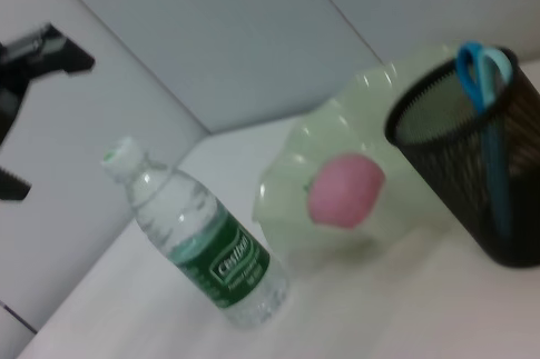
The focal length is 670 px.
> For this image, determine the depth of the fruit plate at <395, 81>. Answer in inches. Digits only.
23.3
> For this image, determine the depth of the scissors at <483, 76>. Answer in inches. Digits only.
14.8
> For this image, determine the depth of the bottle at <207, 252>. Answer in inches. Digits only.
19.8
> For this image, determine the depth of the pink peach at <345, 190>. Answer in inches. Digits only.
19.4
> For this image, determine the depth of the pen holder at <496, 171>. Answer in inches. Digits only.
14.2
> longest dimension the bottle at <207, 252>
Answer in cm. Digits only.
17.5
